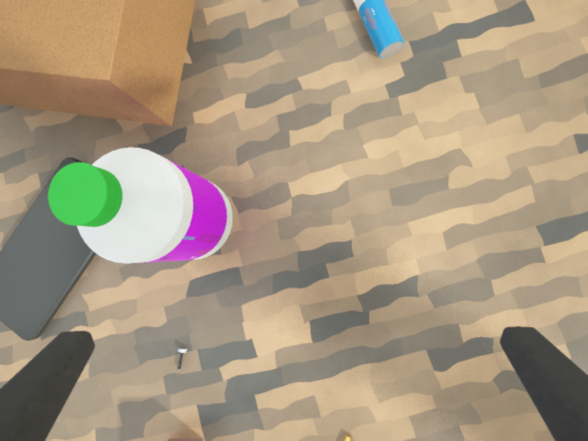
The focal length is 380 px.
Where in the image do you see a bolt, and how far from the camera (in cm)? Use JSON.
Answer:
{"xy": [182, 352], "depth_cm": 30.4}

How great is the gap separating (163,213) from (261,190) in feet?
0.375

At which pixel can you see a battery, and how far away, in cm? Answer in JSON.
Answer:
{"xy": [380, 27], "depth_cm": 29.0}

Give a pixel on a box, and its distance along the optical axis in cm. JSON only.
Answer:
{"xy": [95, 56], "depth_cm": 24.1}

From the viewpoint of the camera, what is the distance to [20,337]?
323 millimetres

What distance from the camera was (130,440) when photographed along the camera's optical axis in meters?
0.311

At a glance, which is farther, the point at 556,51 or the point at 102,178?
the point at 556,51

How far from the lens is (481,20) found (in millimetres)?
301

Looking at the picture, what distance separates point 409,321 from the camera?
0.290m

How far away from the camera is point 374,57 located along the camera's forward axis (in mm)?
310

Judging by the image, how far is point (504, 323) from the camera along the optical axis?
0.923 ft

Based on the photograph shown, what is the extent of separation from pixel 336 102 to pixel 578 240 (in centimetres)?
20.8

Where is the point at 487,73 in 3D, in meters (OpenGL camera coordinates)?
(0.150, 0.114, -0.297)

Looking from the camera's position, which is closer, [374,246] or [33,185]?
[374,246]

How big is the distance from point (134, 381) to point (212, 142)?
0.207m

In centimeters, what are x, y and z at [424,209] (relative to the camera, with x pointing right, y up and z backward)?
(10.0, 0.8, -29.5)

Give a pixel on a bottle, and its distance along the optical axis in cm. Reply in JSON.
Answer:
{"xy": [141, 208], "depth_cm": 20.1}

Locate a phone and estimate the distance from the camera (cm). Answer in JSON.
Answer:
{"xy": [39, 266], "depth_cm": 32.4}

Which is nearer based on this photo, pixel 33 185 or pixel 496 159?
pixel 496 159

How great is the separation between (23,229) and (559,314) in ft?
1.418

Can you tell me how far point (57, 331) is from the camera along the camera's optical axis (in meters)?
0.326

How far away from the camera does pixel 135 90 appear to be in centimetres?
26.8
